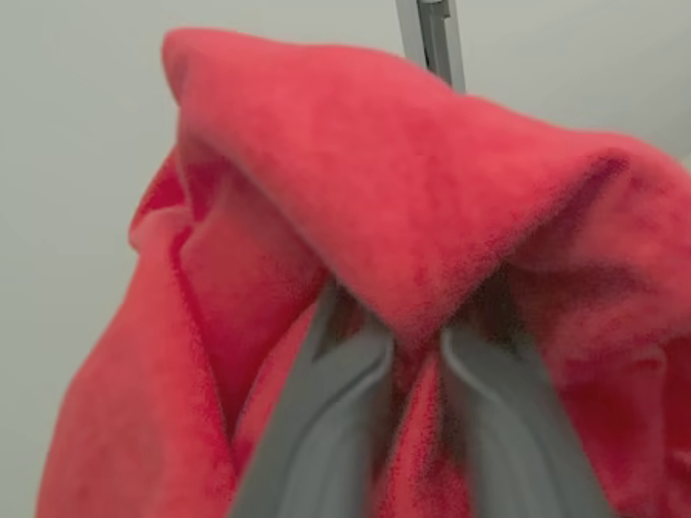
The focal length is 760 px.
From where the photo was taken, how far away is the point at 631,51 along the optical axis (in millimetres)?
958

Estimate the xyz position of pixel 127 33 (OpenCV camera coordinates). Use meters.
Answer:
(-0.171, -0.181, 0.608)

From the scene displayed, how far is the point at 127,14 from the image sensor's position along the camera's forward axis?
60.3cm

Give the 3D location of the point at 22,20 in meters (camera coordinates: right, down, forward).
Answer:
(-0.235, -0.176, 0.567)

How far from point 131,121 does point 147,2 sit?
0.097 meters

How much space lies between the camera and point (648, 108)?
3.346ft

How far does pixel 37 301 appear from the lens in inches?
25.24

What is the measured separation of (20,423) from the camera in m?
0.666

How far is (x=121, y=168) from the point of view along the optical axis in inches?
25.24

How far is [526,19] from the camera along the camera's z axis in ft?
2.752

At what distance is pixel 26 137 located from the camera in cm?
59.5

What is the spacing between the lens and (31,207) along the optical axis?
61.4 centimetres

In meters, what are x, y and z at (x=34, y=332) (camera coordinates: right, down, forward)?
(-0.248, 0.057, 0.648)
